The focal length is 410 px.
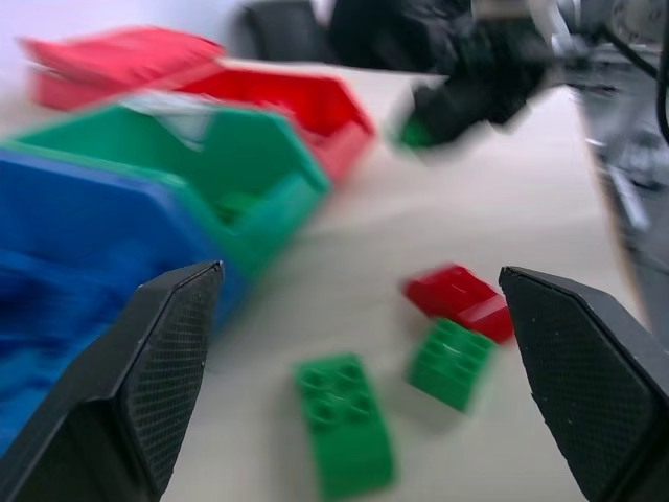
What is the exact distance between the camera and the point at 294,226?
0.883 ft

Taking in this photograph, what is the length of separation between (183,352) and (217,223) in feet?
0.476

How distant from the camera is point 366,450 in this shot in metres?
0.157

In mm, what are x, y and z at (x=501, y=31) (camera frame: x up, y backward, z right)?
(126, -232, 95)

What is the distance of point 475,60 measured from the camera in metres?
0.239

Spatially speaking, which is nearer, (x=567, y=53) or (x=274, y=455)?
(x=274, y=455)

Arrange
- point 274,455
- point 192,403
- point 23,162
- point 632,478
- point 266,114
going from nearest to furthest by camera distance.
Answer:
1. point 632,478
2. point 192,403
3. point 274,455
4. point 23,162
5. point 266,114

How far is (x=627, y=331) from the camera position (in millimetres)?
66

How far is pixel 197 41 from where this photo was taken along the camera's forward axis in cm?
60.4

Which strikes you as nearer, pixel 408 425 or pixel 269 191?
pixel 408 425

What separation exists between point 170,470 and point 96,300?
0.174 m

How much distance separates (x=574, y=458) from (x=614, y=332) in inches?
0.97

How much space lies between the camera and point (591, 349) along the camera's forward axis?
0.068 m

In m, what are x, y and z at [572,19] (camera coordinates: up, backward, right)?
(0.138, -0.240, 0.140)

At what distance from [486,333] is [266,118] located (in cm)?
20.4

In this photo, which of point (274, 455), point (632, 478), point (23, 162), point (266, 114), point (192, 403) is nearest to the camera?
point (632, 478)

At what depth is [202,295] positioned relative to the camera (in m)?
0.087

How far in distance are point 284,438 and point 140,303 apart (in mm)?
130

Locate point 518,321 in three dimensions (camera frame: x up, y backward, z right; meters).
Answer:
(-0.016, -0.094, 0.042)

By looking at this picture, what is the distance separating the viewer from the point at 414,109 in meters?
0.253

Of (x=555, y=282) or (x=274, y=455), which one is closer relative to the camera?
(x=555, y=282)

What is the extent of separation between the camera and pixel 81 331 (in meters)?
0.203
